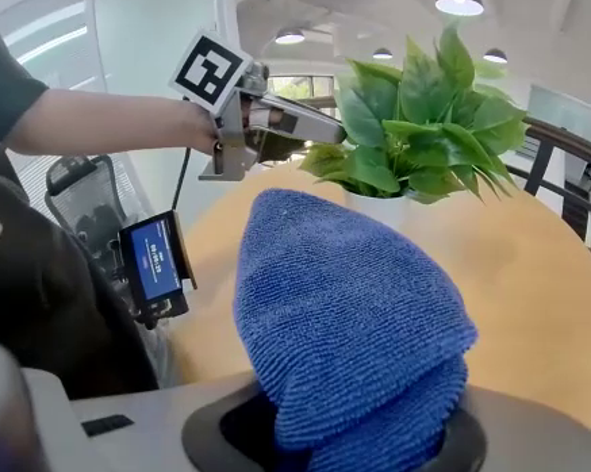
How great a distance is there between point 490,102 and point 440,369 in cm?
23.3

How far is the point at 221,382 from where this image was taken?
7.3 cm

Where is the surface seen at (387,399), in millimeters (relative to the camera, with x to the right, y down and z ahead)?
(28, 52, 49)

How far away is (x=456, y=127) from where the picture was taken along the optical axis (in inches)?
5.18

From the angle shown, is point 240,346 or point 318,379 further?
point 240,346

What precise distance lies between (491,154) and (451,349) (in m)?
0.199

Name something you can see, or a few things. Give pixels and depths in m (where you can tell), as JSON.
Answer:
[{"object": "cloth", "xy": [346, 322], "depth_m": 0.065}, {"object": "plant", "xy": [422, 131]}]

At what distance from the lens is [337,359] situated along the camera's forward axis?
0.059 metres

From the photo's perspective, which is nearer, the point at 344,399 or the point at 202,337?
the point at 344,399

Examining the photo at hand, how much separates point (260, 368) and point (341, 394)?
31 millimetres

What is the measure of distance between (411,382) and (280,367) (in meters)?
0.045

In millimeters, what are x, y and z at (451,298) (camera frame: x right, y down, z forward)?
(59, 23, 62)

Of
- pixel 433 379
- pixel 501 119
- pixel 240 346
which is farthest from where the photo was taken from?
pixel 240 346

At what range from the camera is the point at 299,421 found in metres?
0.052

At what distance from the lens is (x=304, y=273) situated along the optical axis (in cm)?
7.6

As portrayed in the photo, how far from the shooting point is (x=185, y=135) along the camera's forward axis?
0.753ft

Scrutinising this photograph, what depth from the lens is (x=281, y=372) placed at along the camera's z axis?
62mm

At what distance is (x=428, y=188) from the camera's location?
0.189 m
